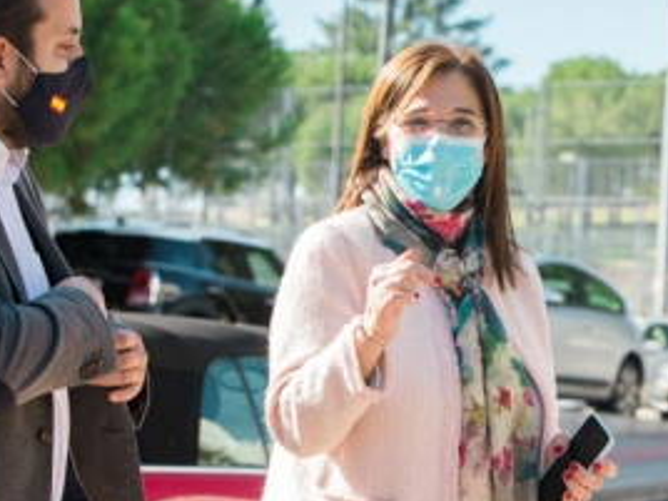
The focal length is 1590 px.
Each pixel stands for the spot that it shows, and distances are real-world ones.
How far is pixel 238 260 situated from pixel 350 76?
2198 inches

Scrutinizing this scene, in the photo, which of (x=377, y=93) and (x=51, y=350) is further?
(x=377, y=93)

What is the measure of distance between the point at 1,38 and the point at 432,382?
3.28 ft

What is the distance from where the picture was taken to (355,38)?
257 ft

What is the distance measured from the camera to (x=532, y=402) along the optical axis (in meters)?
3.23

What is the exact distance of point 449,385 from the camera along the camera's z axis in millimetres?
3047

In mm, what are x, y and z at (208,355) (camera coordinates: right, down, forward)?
(-426, 357, 5461)

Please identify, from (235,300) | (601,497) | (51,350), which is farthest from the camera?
(235,300)

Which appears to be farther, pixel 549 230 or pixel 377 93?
pixel 549 230

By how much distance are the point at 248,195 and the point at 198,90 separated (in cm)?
773

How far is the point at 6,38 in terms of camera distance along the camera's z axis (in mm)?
2788

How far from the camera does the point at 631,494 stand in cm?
1311

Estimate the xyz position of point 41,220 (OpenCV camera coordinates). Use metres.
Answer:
(-0.54, -0.05, 3.02)

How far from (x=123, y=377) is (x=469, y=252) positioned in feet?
2.73

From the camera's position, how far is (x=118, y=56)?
17.8 metres

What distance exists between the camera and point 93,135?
18.0 meters

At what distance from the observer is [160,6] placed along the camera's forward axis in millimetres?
19761

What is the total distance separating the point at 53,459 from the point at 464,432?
0.81 meters

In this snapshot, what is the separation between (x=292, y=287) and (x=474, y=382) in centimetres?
40

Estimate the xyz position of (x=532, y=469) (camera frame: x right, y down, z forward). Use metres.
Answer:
(0.40, 0.44, 3.16)

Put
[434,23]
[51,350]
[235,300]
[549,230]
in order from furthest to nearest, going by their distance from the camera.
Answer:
[434,23] > [549,230] > [235,300] > [51,350]

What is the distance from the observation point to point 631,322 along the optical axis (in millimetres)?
20393

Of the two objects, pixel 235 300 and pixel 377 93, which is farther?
pixel 235 300
